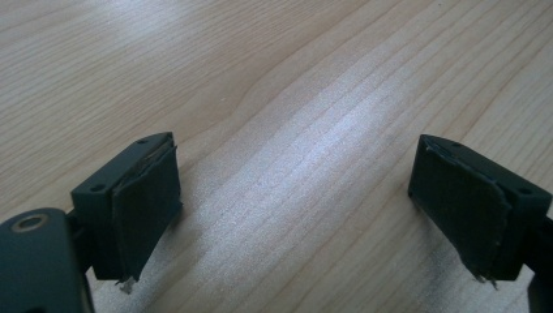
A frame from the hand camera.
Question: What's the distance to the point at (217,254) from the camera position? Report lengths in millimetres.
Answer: approx. 93 millimetres

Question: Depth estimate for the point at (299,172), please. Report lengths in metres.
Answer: approx. 0.105 metres

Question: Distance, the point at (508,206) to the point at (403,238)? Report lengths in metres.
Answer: approx. 0.039 metres

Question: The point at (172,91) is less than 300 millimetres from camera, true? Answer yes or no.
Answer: yes

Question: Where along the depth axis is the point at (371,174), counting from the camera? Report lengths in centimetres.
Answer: approx. 10.6 centimetres

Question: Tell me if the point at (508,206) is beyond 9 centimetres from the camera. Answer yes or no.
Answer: no

